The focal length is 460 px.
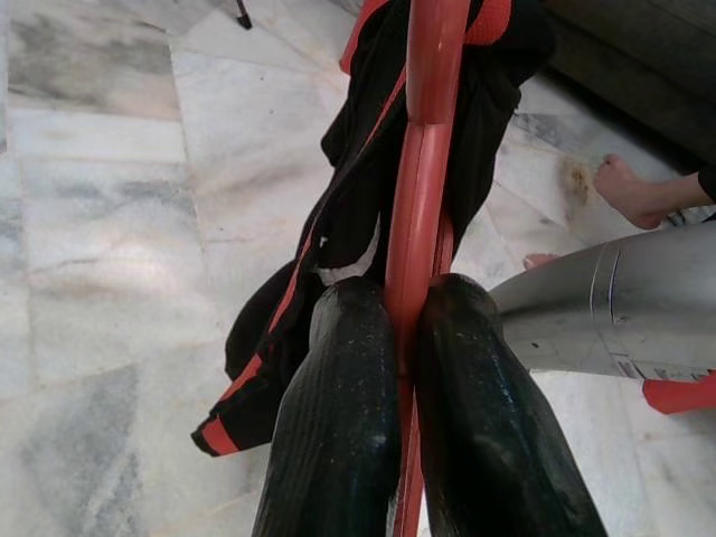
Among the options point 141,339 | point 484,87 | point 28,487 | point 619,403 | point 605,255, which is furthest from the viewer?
point 619,403

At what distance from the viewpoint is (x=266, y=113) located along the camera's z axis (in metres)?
1.068

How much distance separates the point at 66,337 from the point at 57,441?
161mm

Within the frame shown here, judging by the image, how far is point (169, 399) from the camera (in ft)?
2.386

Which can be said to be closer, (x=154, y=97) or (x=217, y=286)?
(x=217, y=286)

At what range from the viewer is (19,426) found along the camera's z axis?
66.2 centimetres

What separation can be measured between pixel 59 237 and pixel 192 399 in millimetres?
383

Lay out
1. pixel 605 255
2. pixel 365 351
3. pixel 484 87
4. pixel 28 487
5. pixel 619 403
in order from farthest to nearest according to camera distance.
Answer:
pixel 619 403, pixel 28 487, pixel 605 255, pixel 484 87, pixel 365 351

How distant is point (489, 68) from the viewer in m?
0.176

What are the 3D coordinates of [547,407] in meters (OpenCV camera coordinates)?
(0.026, 0.020, 0.066)

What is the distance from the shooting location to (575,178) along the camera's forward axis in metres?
1.271

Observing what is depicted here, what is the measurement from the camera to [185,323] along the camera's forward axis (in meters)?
0.790

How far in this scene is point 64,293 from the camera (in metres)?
0.764

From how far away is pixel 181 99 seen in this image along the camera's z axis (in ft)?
3.353

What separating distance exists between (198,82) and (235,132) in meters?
0.168

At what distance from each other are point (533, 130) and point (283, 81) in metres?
0.712

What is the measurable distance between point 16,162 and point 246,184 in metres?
0.421

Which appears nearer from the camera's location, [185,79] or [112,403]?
[112,403]

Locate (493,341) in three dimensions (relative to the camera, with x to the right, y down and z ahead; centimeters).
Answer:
(2.0, 1.1, 7.1)

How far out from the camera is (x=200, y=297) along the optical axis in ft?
2.692

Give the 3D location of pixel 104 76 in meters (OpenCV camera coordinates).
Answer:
(-0.567, -0.420, 0.994)

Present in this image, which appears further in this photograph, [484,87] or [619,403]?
[619,403]

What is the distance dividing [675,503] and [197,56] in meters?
1.400
